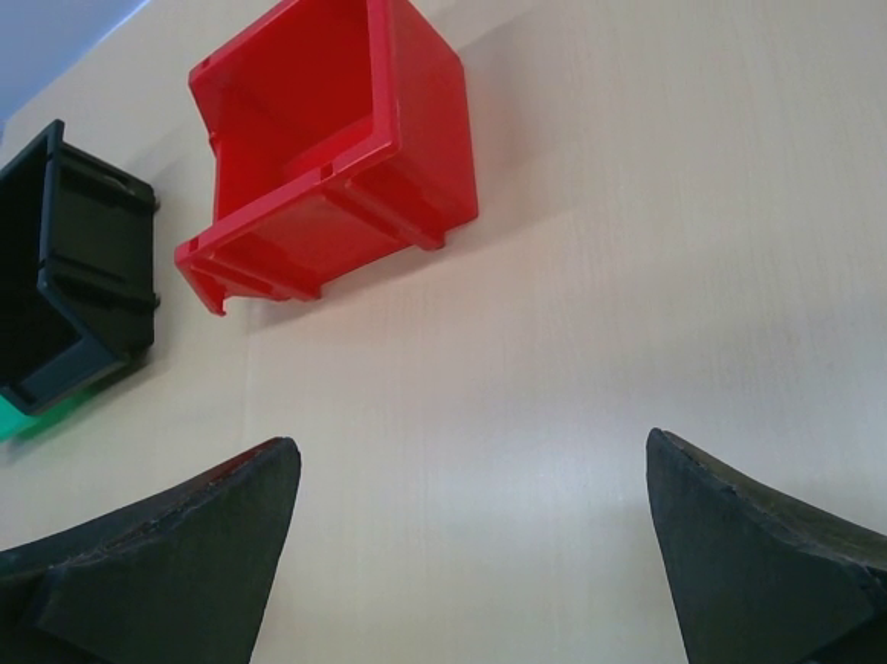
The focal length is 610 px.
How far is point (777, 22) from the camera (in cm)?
24.2
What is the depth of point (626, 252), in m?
0.26
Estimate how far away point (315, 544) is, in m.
0.31
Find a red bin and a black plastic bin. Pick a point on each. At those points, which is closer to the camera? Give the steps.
Red bin: at (333, 106), depth ≈ 34.8 cm
Black plastic bin: at (80, 301), depth ≈ 39.1 cm
Depths: 34.8 < 39.1
Answer: red bin
